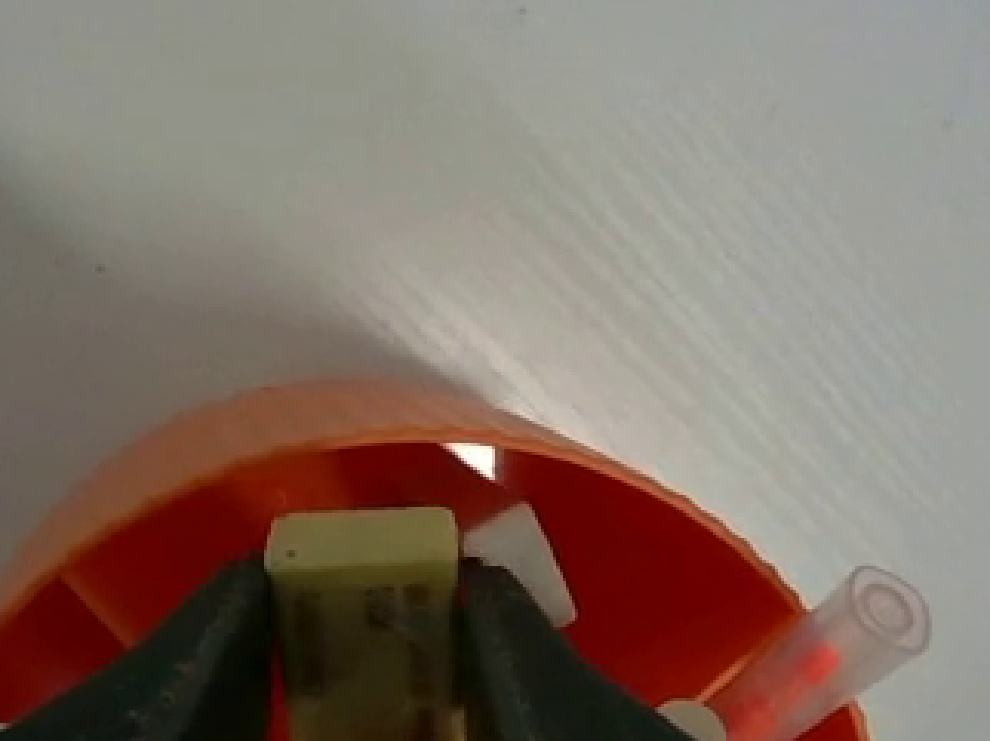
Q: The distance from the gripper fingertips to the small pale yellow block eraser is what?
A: 0.01m
